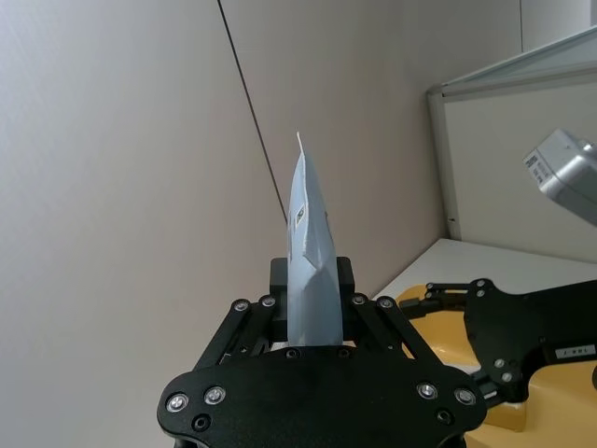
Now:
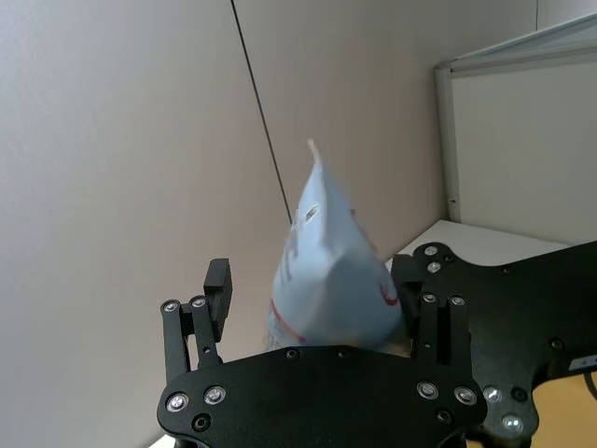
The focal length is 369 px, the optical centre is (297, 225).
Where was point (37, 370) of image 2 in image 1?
[53, 411]
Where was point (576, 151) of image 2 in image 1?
hidden
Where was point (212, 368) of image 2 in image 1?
on the gripper
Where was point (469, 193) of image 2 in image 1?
[468, 212]
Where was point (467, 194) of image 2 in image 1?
[466, 212]
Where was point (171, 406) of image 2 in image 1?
on the gripper
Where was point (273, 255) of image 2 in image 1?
hidden
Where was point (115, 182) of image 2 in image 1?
[126, 221]
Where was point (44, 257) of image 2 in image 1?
[59, 298]
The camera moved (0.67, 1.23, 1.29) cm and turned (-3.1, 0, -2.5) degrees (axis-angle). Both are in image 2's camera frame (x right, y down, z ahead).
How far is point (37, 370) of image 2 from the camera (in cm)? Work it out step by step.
Same point in image 1: (53, 411)
Lens distortion: small
Corrected for the turn = (53, 411) rotated by (3.1, 0, 2.5) degrees = (52, 376)
Shift in x = 52 - 37 = 15 px
Pixels from centre = 52 - 297 = -245 px
Depth = (focal length * move right - pixels from centre * move ahead) / shift = (369 * 0.67 - (-245) * 1.29) / 15 = (247.23 - (-316.05)) / 15 = 563.28 / 15 = 37.6 cm
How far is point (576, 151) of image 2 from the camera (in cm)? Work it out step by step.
Same point in image 1: hidden, so can't triangulate
Depth ≈ 62.4 cm
